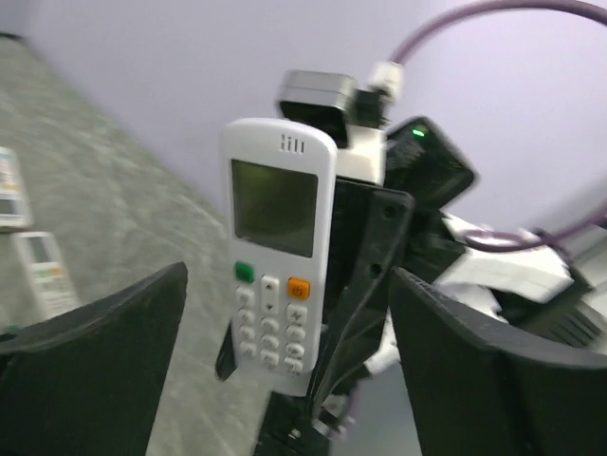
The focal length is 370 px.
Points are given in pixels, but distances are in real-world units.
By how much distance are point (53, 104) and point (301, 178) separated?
67.9cm

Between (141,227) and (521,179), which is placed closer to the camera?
(141,227)

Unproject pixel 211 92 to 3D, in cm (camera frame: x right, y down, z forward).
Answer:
(-17.1, -25.7, 69.1)

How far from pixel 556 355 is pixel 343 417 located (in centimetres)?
62.2

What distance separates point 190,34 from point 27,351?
70.5cm

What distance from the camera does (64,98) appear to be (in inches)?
25.73

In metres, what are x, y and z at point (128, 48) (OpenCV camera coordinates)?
(-0.320, -0.334, 0.677)

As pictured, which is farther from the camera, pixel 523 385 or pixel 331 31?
pixel 331 31

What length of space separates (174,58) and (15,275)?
452 mm

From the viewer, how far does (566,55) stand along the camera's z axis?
577 millimetres

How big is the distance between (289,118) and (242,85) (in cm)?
51.1

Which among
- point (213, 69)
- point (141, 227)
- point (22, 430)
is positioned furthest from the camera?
point (213, 69)

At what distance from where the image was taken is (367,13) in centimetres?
59.2

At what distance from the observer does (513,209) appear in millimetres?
708

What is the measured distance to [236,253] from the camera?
16.4 centimetres

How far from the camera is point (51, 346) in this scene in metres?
0.07

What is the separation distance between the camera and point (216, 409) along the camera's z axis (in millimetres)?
488

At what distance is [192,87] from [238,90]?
91 millimetres

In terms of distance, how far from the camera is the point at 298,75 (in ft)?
0.68

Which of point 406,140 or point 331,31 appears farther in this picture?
point 331,31

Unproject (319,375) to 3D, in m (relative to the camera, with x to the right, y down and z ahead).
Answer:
(0.008, 0.072, 0.183)

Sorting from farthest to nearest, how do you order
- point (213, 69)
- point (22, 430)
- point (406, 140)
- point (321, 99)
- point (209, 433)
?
point (213, 69), point (209, 433), point (406, 140), point (321, 99), point (22, 430)

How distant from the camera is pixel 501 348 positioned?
7.6 cm
